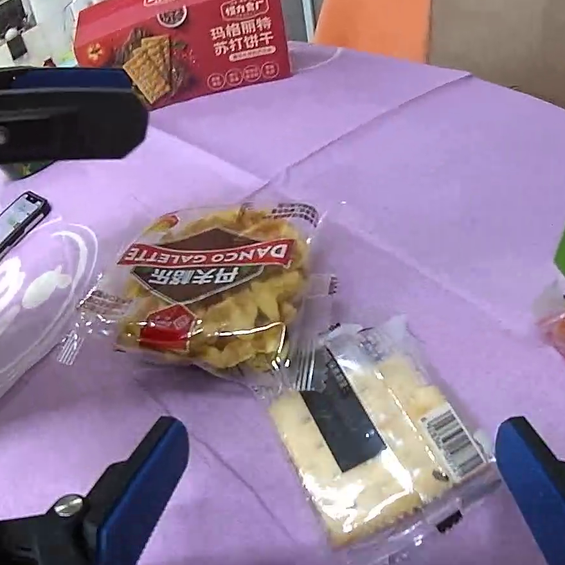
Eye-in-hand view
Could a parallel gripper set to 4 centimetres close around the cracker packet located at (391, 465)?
Nope.
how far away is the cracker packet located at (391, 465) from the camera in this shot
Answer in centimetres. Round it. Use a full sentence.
From the viewpoint of this photo, the cracker packet located at (391, 465) is 12 centimetres away.
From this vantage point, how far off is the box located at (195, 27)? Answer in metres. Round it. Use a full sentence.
From where the picture was taken, the box located at (195, 27) is about 0.30 metres away.
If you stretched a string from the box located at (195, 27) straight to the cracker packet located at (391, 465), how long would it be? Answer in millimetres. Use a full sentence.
The cracker packet located at (391, 465) lies at a distance from the box located at (195, 27) of about 410 millimetres.
